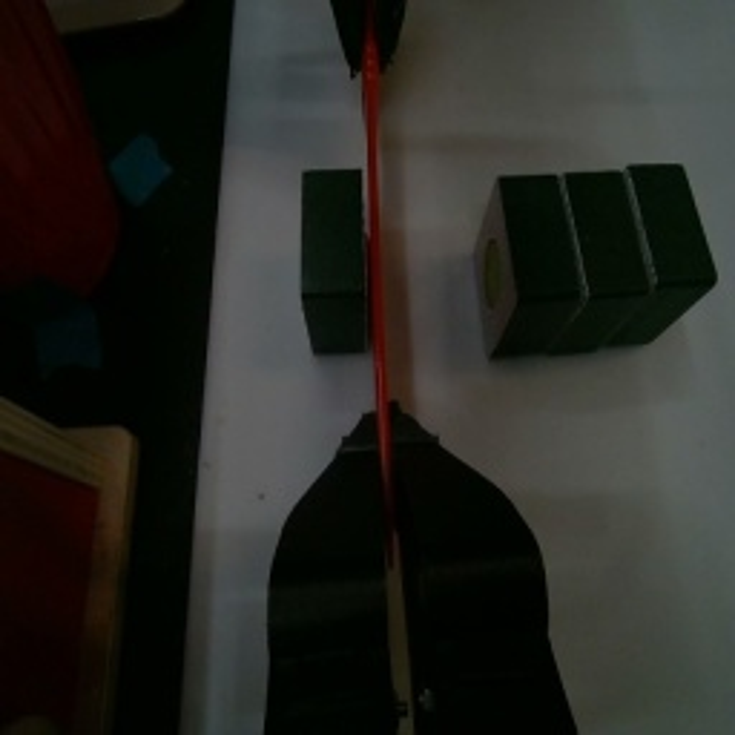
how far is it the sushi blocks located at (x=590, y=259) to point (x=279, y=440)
10.9 centimetres.
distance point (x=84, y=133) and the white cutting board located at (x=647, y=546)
21.9 centimetres.
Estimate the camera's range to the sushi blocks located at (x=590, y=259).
13.4 centimetres.
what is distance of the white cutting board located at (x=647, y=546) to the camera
14.8 centimetres.
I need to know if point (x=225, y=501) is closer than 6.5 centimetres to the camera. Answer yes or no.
No.
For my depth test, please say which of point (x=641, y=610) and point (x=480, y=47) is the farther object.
Point (x=480, y=47).
